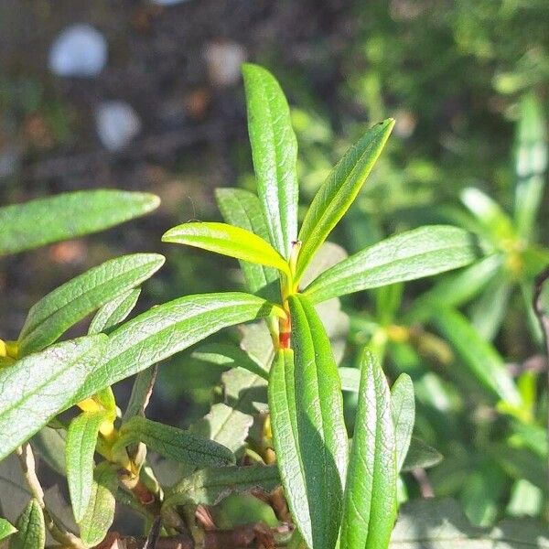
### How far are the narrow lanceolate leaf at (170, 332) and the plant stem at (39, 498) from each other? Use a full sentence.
A string stretched from the narrow lanceolate leaf at (170, 332) to the plant stem at (39, 498) would measure 5.3 cm.

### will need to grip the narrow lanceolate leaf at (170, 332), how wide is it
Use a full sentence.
A gripper closing on the narrow lanceolate leaf at (170, 332) needs an opening of about 1.1 cm.

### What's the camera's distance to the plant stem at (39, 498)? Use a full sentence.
The estimated depth of the plant stem at (39, 498) from the camera is 27.3 cm.

